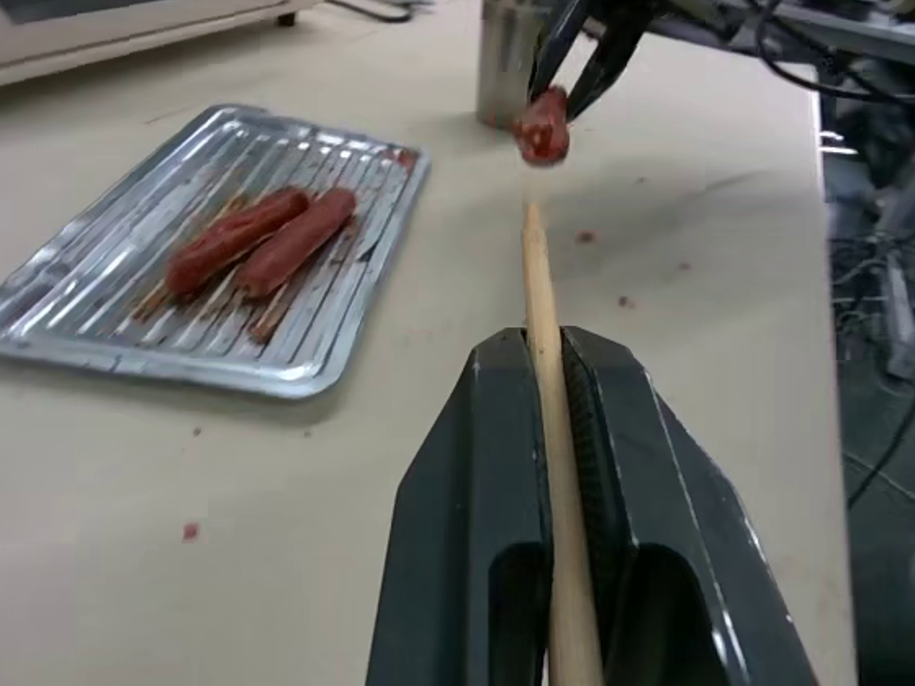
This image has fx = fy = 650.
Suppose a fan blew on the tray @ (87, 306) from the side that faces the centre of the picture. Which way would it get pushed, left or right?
left
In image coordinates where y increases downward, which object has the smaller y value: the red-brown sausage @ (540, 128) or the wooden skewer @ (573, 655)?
the red-brown sausage
